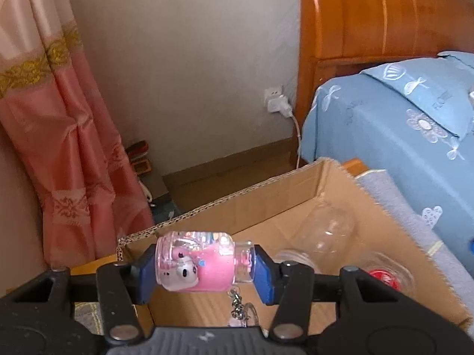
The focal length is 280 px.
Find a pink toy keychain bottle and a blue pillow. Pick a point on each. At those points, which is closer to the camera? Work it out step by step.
Pink toy keychain bottle: pixel (191, 261), depth: about 12.7 cm
Blue pillow: pixel (415, 81), depth: about 68.0 cm
Compare the depths: 12.7 < 68.0
Closer: pink toy keychain bottle
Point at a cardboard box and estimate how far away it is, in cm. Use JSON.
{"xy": [264, 214], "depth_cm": 31.4}
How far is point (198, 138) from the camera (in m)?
1.06
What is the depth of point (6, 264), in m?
0.38
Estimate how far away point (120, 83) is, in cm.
80.6
